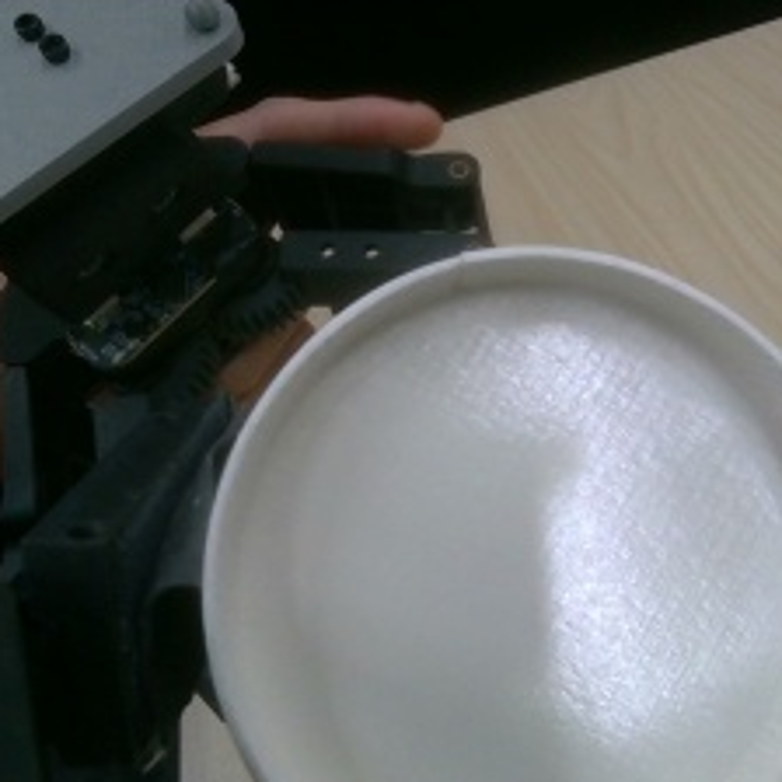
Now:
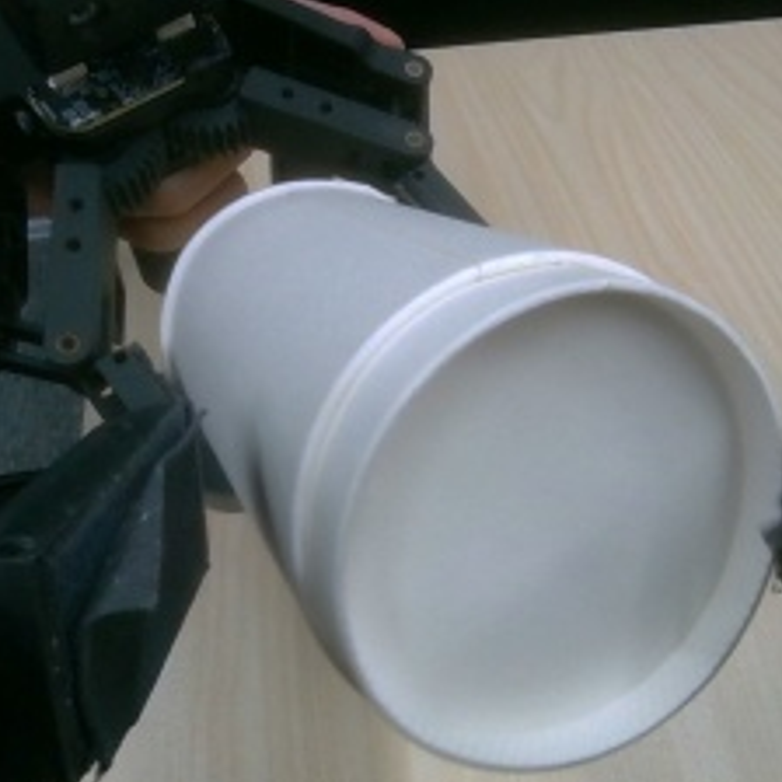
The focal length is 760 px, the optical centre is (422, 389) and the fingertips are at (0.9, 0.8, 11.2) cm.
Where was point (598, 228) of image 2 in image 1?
[688, 259]
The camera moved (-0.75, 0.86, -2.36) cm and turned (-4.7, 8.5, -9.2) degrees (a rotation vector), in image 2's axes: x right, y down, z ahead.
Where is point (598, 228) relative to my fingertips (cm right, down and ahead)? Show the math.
Same point in image 1: (688, 259)
Lens distortion: small
Corrected for the turn = (688, 259) rotated by (4.7, -8.5, 9.2) degrees = (592, 235)
Shift in y = 235 - 228 = 7 px, too small to triangulate
Depth ≈ 35.6 cm
Right of the camera = (x - centre x) × depth / focal length = (598 - 422) × 35.6 / 760 = 8.2 cm
Down from the camera = (y - centre y) × depth / focal length = (228 - 389) × 35.6 / 760 = -7.5 cm
From the fingertips = (right, down, depth) - fingertips = (8.2, -7.5, 35.6) - (0.9, 0.8, 11.2) = (7.3, -8.3, 24.4) cm
Between the fingers? no
